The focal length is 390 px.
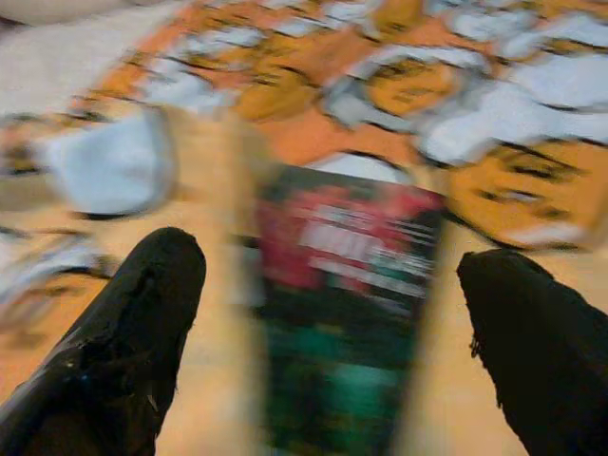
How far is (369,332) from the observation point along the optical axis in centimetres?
21.7

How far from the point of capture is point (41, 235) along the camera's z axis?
30.9cm

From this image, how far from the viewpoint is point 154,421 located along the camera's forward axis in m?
0.07

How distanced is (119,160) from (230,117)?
0.314 feet

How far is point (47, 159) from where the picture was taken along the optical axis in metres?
0.30

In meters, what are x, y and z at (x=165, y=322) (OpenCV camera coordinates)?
(-0.027, 0.019, 0.076)

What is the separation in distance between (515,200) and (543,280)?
0.22 m

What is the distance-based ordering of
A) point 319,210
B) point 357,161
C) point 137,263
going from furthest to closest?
point 357,161 → point 319,210 → point 137,263

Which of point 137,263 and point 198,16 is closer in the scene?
point 137,263

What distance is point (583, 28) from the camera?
42.4 cm

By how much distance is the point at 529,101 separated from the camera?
13.65 inches

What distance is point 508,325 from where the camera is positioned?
8.2 cm

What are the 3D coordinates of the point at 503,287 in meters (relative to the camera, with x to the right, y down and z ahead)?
(0.043, 0.013, 0.084)

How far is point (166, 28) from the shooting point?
81.0cm

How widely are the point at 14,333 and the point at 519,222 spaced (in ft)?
1.10

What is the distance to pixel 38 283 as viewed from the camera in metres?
0.27

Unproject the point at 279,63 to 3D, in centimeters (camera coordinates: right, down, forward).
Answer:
(-3.0, -20.1, 47.5)

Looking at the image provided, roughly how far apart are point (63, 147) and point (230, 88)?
256mm

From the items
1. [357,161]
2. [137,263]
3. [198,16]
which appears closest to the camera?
[137,263]

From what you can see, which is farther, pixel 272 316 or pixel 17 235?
pixel 17 235

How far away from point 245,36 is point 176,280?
0.67m

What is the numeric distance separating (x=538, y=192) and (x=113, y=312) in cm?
28.6

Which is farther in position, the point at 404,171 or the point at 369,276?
the point at 404,171
